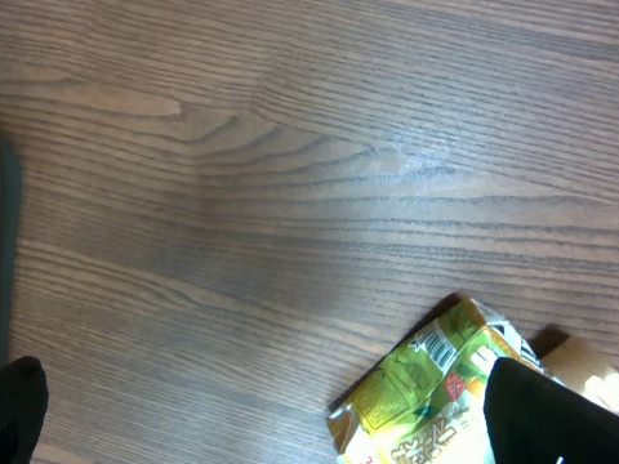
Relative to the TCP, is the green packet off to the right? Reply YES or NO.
YES.
